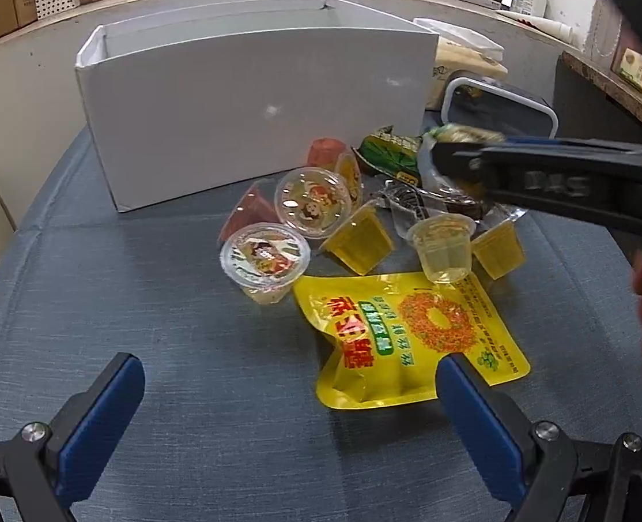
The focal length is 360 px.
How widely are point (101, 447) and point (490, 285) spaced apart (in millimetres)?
235

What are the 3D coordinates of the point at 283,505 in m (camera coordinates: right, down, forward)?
(-0.014, 0.109, 0.130)

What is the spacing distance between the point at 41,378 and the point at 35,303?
0.193ft

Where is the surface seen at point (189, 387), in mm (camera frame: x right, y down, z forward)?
(-65, 65, 163)

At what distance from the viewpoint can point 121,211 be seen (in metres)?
0.242

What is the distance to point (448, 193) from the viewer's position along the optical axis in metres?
0.272

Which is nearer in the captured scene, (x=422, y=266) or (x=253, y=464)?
(x=253, y=464)

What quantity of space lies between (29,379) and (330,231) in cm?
20.5

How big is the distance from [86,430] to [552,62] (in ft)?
2.817

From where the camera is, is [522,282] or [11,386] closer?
[11,386]

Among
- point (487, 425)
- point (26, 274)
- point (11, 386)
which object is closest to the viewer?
point (487, 425)

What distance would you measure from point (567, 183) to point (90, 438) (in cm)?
15.0

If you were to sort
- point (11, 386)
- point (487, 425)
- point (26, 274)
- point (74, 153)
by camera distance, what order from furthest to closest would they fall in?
point (74, 153)
point (26, 274)
point (11, 386)
point (487, 425)

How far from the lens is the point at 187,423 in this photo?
0.150m

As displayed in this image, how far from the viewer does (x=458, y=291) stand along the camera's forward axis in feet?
0.701

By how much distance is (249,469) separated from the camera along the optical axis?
0.458 ft

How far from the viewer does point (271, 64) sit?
0.214 meters

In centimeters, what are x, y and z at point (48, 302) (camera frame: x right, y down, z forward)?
(-17.7, 2.9, 18.1)

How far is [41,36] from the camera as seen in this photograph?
34.9 centimetres

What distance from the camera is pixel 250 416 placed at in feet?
0.516

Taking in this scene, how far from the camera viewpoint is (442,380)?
0.110 m

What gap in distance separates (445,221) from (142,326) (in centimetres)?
18.8
